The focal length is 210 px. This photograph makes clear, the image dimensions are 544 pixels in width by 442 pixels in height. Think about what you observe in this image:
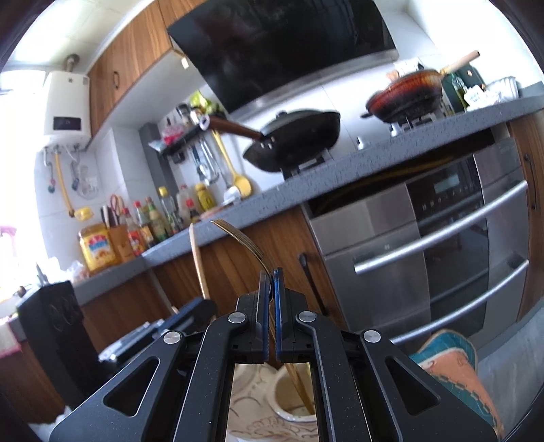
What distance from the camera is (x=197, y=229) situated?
42.5 centimetres

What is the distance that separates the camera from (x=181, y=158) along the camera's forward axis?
1.046 metres

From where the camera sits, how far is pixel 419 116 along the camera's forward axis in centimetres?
47.0

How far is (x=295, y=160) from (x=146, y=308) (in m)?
0.613

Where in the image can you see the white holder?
[286,413]

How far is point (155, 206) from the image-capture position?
1001 mm

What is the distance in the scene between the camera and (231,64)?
699 millimetres

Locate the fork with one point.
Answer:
[245,239]

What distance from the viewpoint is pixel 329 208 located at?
38.7cm

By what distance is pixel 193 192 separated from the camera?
3.304 ft

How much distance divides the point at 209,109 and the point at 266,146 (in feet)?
1.710

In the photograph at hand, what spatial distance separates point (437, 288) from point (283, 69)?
3.140ft

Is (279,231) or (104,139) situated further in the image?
(104,139)

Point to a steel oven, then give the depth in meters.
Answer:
(424,244), 0.295 meters

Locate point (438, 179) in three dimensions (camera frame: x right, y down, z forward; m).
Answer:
(0.318, -0.087, 0.300)

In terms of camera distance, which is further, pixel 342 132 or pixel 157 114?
pixel 157 114

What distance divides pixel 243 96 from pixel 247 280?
79.2 cm

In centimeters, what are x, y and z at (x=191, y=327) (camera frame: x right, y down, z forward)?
(-6.1, 7.8, 13.6)

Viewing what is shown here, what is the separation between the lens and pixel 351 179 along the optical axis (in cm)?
32.3

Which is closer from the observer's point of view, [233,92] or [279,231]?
[279,231]
